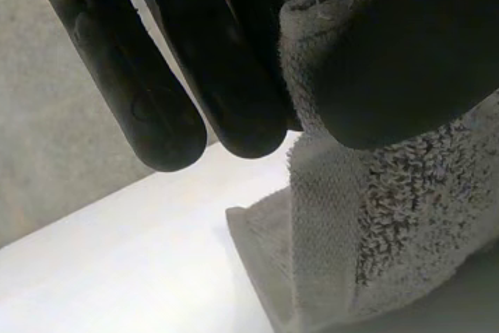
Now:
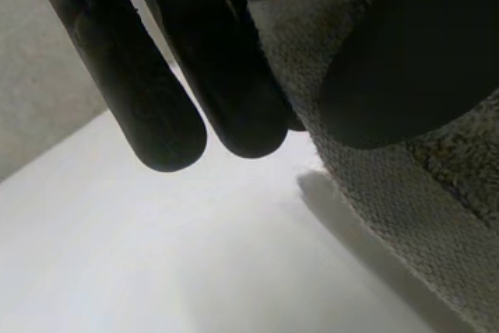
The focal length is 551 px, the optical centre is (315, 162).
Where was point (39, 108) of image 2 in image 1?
[89, 166]
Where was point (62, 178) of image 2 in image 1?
[96, 233]
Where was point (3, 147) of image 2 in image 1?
[51, 197]
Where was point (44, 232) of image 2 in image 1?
[69, 281]
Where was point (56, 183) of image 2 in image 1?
[90, 237]
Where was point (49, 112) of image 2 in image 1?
[97, 171]
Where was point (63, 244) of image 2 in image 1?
[83, 294]
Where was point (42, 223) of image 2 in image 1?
[70, 271]
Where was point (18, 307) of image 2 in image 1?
out of view
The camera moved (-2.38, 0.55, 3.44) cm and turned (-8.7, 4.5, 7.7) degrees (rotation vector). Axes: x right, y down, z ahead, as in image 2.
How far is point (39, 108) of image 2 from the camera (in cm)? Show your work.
In image 1: (89, 166)
Lens distortion: small
Without the rotation = (89, 166) rotated by (8.7, -4.5, -7.7) degrees = (32, 115)
Parallax in x = 32 - 39 = -7 px, too small to triangulate
Estimated depth ≈ 58.3 cm
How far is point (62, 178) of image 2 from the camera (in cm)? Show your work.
In image 1: (96, 233)
Lens distortion: small
Without the rotation = (96, 233) rotated by (8.7, -4.5, -7.7) degrees = (54, 182)
Parallax in x = 54 - 62 = -8 px, too small to triangulate
Estimated depth ≈ 53.2 cm
